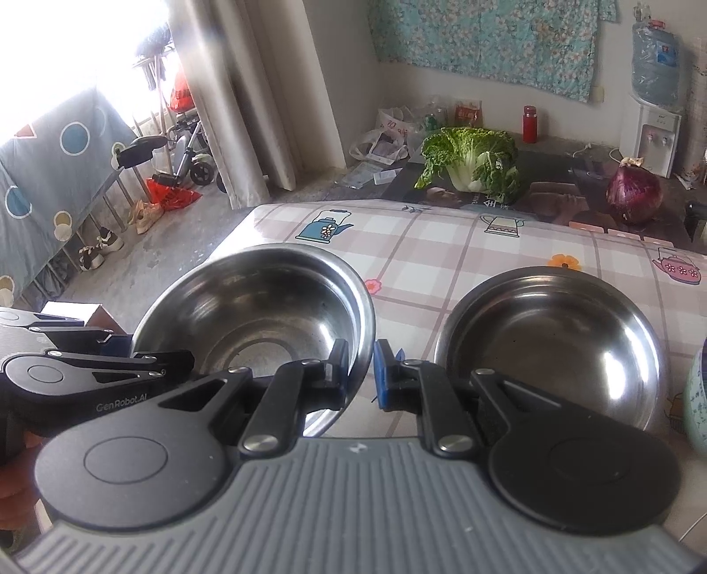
1. Could you figure out which of the cabbage at (472, 160) and the surface at (350, 77) is farther away?
the surface at (350, 77)
2. How far away from the viewer does the purple onion at (634, 194) sit? Use metres.
approximately 0.33 meters
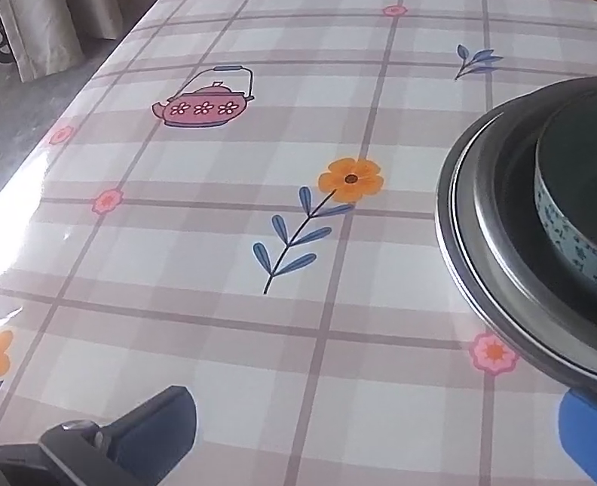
3. Could you figure out which of the surface at (242, 253) and the surface at (68, 1) is farther away?
the surface at (68, 1)
4. How far away from the viewer does the surface at (63, 66) sit? Use metres.
approximately 1.53 meters
